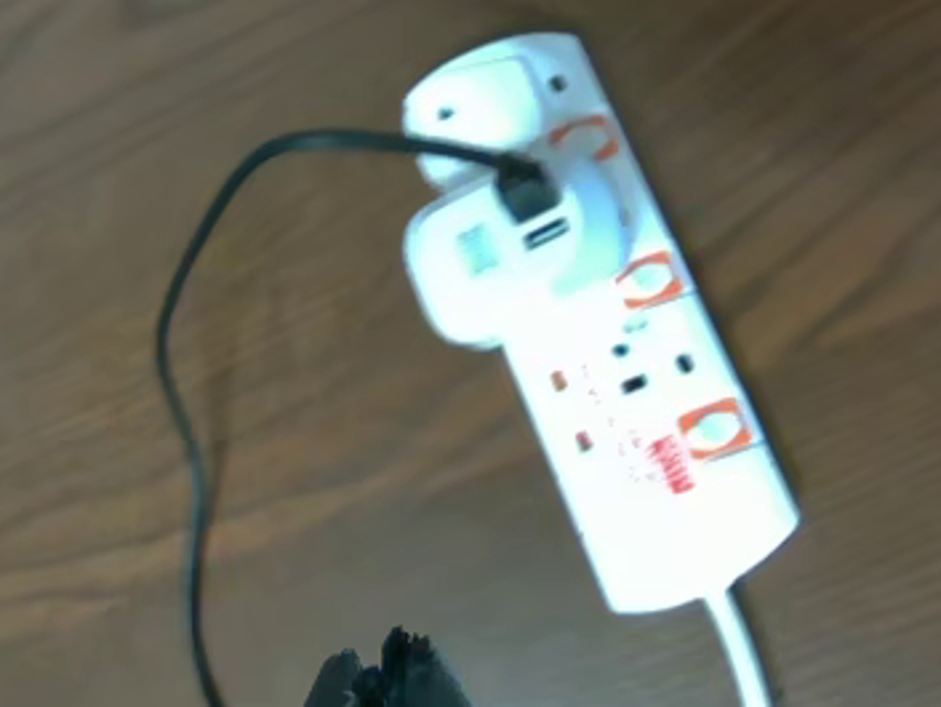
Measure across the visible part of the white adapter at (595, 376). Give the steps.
Actual size ≈ 20.5 cm
Edges: (449, 61), (699, 598)
Size in pixels = √((699 − 449)² + (598 − 61)²) = 592 px
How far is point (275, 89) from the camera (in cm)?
37.3
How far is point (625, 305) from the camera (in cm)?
28.8
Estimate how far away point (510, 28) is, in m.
0.34
